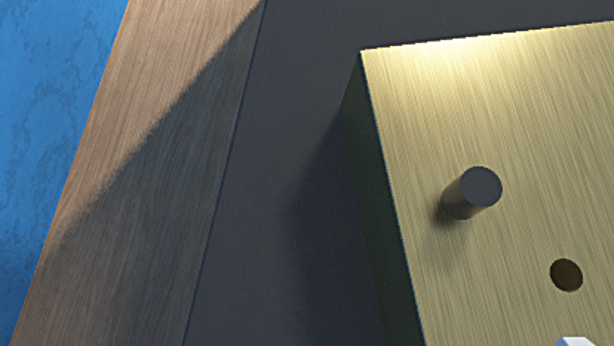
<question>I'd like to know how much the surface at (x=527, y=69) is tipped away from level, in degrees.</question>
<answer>~0°</answer>
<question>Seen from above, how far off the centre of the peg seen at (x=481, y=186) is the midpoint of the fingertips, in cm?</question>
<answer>~12 centimetres</answer>
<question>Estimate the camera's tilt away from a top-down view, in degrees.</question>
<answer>~17°</answer>
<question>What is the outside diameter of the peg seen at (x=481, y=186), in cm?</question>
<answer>~2 centimetres</answer>
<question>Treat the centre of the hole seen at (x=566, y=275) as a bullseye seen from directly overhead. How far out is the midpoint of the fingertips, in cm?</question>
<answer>~14 centimetres</answer>
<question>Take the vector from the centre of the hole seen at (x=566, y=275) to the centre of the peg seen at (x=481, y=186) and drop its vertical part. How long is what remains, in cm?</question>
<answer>~5 centimetres</answer>
